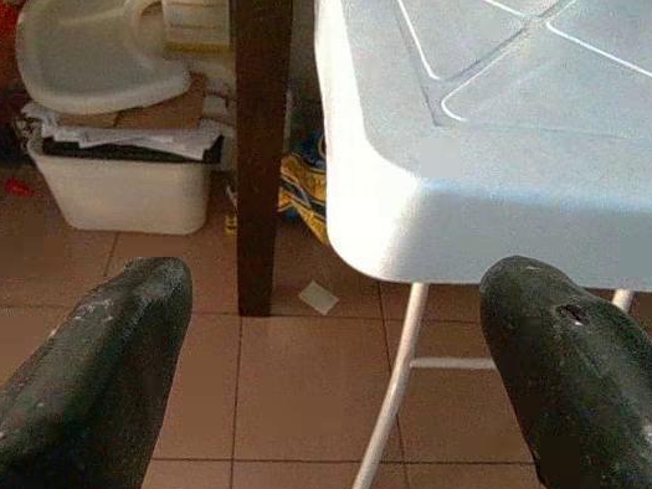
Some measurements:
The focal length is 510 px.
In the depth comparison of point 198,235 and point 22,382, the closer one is point 22,382.
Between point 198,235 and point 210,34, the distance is 419 mm.
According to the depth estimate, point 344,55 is 197 mm from the camera.
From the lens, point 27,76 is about 906 mm away.
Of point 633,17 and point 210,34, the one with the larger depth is point 210,34.
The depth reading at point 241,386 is 872 mm.
